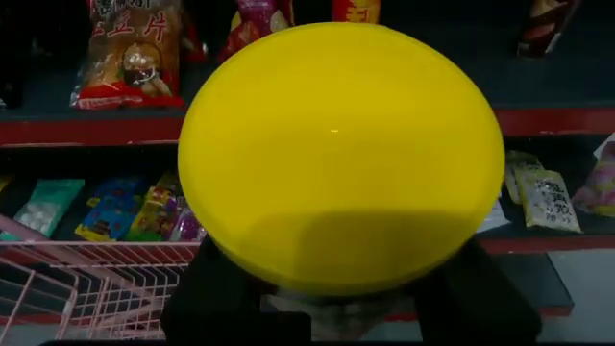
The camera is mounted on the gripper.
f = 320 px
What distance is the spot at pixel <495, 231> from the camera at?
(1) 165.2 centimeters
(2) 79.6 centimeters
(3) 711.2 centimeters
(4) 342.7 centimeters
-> (2) 79.6 centimeters
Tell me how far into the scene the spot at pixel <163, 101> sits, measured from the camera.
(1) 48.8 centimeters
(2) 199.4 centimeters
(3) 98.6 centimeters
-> (1) 48.8 centimeters
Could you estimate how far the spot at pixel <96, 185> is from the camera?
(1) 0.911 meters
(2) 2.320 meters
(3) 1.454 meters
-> (1) 0.911 meters
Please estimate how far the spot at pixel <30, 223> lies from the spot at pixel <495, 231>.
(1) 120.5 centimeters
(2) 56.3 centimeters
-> (1) 120.5 centimeters
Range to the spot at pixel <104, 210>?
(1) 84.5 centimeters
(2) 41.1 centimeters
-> (1) 84.5 centimeters
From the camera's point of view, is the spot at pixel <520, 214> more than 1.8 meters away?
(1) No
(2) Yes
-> (1) No
